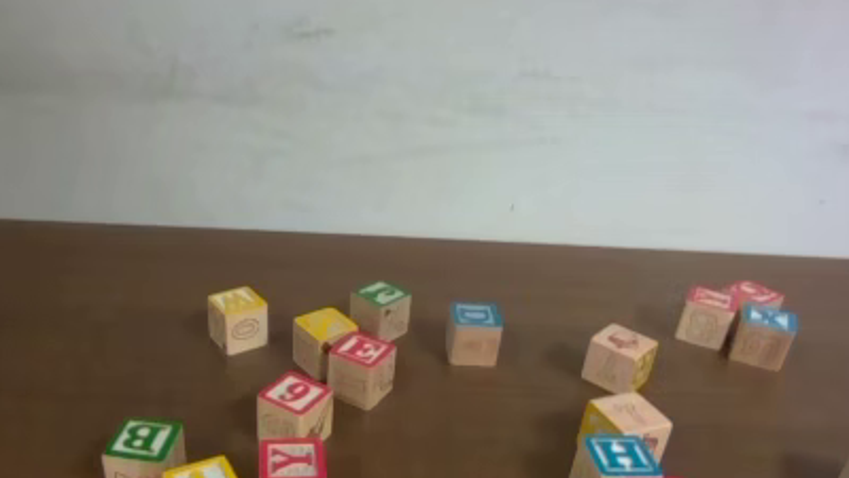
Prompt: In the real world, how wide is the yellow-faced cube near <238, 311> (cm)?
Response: 3.7 centimeters

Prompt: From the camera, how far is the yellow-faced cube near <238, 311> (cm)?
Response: 43.8 centimeters

